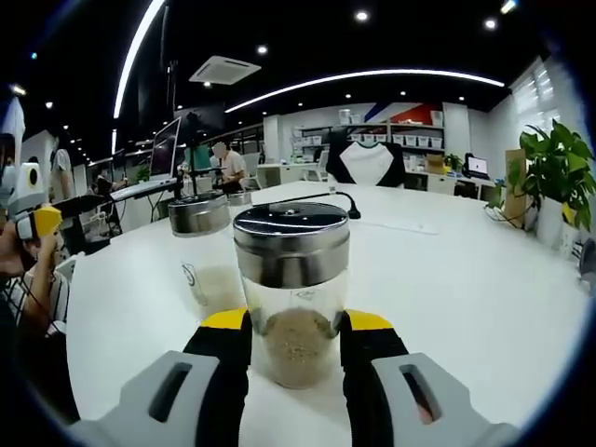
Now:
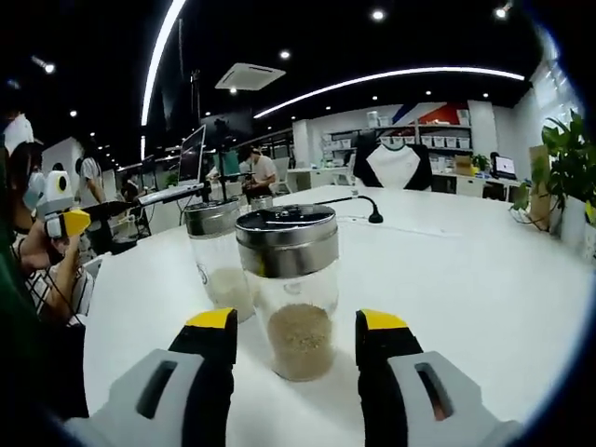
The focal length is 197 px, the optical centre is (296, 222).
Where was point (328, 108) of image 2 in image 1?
[300, 104]
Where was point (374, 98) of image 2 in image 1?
[348, 96]
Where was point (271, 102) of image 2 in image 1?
[244, 97]
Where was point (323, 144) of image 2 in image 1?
[293, 140]
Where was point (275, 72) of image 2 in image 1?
[250, 66]
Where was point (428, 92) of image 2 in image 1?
[403, 93]
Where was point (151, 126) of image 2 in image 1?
[123, 119]
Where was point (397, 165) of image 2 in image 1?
[370, 162]
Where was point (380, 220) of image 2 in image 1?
[358, 216]
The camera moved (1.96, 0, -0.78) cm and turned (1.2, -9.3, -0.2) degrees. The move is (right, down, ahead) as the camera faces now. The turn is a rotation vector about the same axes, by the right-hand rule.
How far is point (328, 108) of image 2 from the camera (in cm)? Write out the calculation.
Match in image 1: (300, 104)
Lens distortion: too large to triangulate
Estimated depth ≈ 522.1 cm
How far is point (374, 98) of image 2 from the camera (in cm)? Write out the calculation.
Match in image 1: (348, 96)
Lens distortion: too large to triangulate
Estimated depth ≈ 412.1 cm
